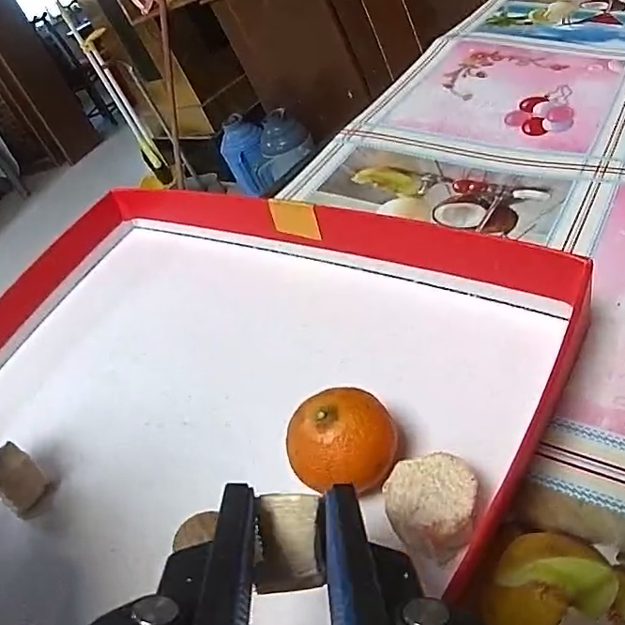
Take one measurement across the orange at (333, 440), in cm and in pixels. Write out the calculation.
Real span: about 3.1 cm
Edge pixels: (286, 441), (399, 439)
Span in pixels = sqrt((399 - 286)^2 + (441 - 439)^2) = 113 px
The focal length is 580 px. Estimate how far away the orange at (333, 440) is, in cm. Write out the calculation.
Distance = focal length * real span / span in pixels = 580 * 3.1 / 113 = 15.9 cm
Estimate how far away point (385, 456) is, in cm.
15.5
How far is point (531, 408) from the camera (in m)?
0.165
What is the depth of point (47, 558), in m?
0.190
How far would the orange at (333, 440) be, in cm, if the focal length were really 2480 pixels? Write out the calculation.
Distance = focal length * real span / span in pixels = 2480 * 3.1 / 113 = 68.0 cm
